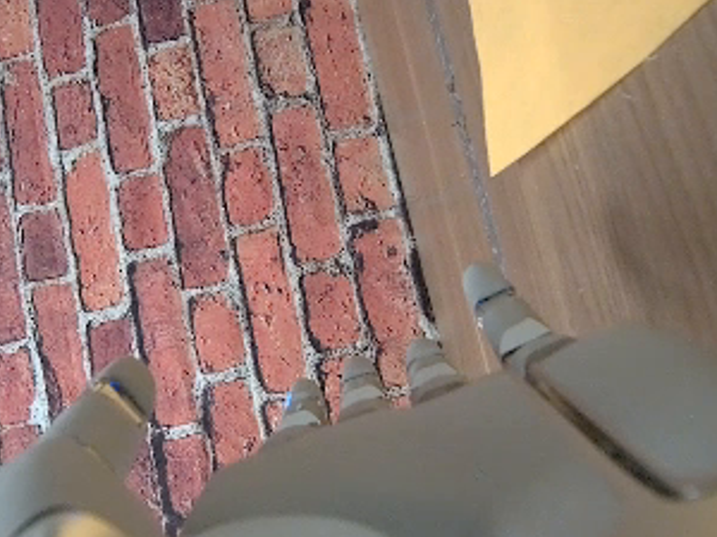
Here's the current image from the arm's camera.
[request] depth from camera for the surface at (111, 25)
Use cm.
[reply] 67.2
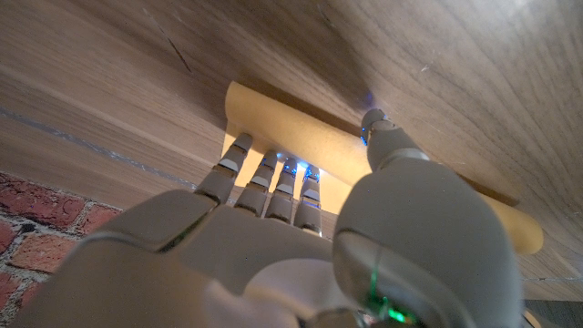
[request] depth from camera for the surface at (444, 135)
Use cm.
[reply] 14.9
